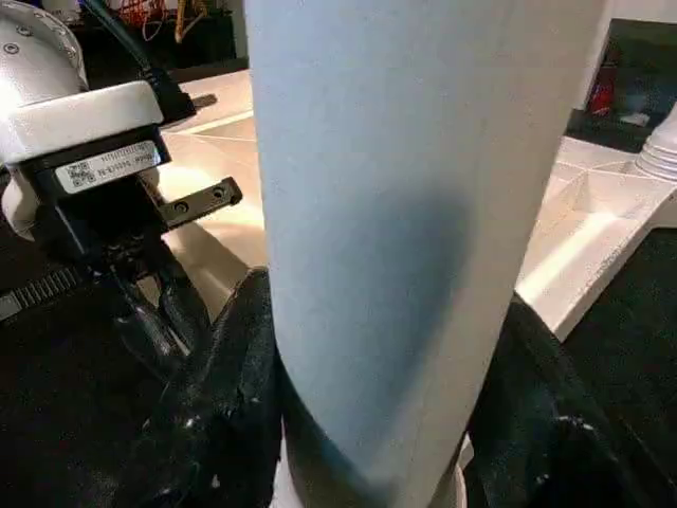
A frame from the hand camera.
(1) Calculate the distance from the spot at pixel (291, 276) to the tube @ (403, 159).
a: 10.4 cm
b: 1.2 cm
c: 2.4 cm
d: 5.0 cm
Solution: c
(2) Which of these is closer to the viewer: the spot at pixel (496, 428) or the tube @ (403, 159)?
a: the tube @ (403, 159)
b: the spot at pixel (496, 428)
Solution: a
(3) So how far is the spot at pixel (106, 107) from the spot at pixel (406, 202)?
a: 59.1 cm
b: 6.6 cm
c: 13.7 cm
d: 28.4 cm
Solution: c
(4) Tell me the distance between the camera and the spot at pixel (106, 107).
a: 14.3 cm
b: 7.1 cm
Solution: a
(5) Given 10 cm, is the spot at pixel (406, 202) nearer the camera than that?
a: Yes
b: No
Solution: a
